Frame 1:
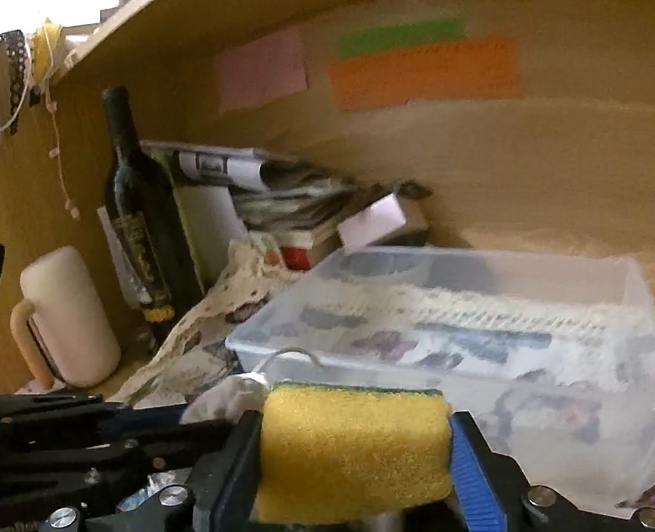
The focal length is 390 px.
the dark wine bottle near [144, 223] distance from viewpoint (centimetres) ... 34.4
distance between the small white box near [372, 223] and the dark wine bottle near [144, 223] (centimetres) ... 22.2
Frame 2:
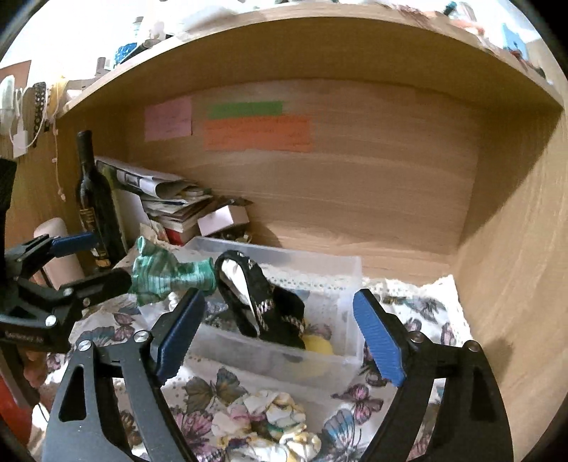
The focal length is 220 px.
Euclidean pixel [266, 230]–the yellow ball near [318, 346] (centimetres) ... 27.6
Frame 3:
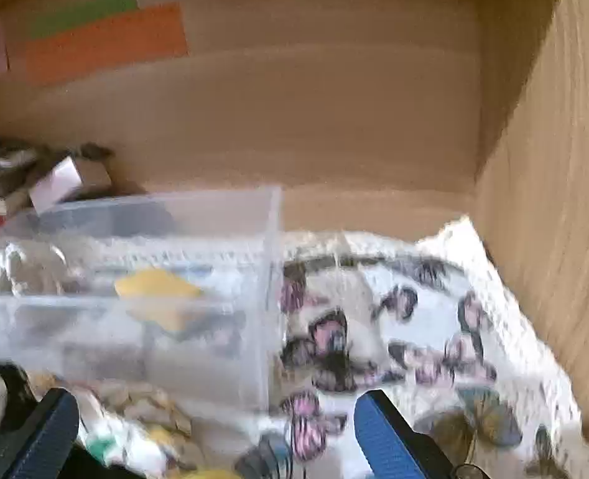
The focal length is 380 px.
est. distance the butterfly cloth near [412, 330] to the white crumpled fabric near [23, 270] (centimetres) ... 29.9
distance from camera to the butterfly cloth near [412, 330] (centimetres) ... 26.5
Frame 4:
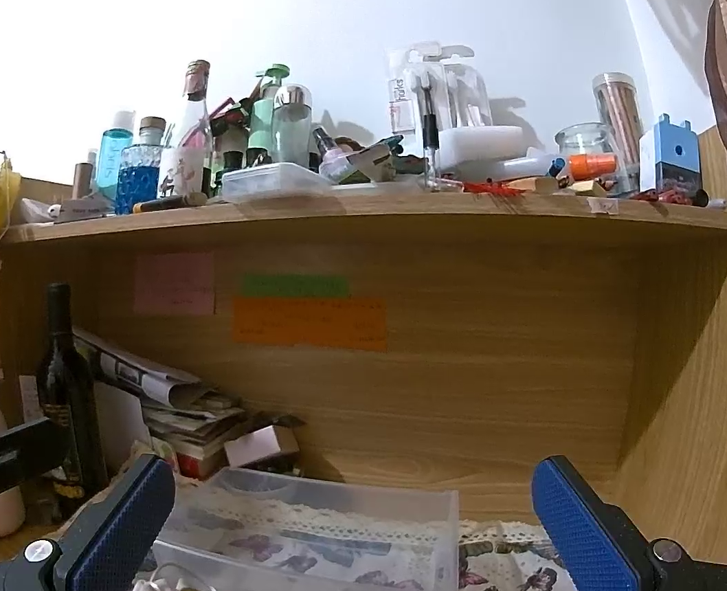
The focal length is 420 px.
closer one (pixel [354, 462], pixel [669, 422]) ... pixel [669, 422]
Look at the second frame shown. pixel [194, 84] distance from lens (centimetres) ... 29.5
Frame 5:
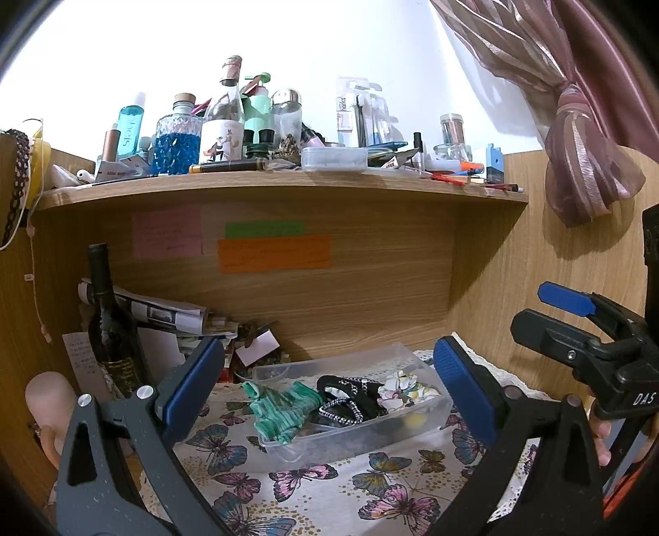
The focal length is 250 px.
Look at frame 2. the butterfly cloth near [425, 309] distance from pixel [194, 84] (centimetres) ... 52.8
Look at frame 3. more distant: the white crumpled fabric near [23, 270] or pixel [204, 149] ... pixel [204, 149]
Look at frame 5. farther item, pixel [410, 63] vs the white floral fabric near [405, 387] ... pixel [410, 63]
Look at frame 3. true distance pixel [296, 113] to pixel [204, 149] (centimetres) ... 10.9
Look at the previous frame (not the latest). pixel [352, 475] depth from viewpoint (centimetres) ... 52.5
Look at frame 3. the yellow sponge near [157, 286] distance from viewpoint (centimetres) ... 25.8
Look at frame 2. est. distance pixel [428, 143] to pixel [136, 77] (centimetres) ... 44.2
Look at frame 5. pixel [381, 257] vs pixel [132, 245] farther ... pixel [381, 257]
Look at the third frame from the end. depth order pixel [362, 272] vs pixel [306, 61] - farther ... pixel [306, 61]
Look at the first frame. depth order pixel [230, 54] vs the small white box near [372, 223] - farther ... pixel [230, 54]
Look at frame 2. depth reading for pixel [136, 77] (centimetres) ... 17.8
